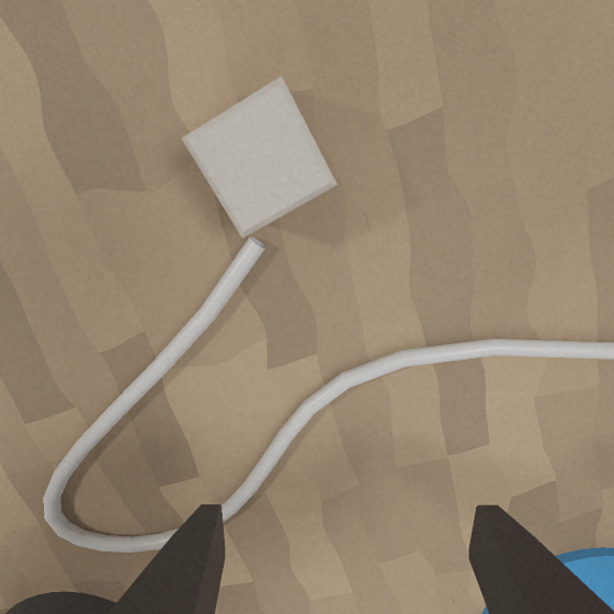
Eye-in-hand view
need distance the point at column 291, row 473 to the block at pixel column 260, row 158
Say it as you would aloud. One hundred seventeen millimetres
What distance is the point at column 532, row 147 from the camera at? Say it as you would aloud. One hundred thirty millimetres
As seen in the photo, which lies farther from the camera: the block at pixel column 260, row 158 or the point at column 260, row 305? The point at column 260, row 305
